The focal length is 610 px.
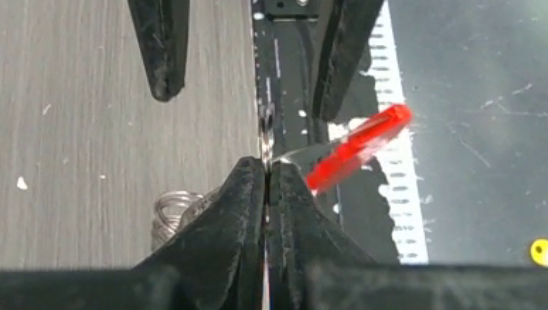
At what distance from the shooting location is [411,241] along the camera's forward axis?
50.0cm

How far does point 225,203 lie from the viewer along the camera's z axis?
0.111 m

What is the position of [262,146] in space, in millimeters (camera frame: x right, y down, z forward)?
(-9, -8, 513)

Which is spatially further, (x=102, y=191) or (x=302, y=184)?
(x=102, y=191)

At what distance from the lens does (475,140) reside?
0.531 metres

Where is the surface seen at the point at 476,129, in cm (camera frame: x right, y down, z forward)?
(17.7, -2.3, 53.4)

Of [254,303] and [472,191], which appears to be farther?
[472,191]

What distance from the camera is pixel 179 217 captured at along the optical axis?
491 millimetres

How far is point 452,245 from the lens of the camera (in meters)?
0.502

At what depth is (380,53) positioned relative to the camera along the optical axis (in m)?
0.548

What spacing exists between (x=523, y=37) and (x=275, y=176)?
1.675 feet

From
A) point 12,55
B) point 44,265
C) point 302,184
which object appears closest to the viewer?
point 302,184

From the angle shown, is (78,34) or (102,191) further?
(78,34)

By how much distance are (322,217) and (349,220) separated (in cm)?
40.1

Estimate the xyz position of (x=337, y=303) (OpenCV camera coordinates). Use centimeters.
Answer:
(0.4, 0.8, 3.5)

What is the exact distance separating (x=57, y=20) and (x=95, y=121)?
103mm

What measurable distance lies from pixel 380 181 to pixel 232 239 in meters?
0.428

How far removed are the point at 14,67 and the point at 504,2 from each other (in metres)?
0.453

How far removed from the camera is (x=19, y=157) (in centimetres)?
49.2

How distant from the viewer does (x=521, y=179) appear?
52.4cm

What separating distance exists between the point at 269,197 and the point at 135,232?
0.387 metres

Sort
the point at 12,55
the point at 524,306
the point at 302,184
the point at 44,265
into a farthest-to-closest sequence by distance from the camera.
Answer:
the point at 12,55 → the point at 44,265 → the point at 302,184 → the point at 524,306

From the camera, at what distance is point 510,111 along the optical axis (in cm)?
54.3
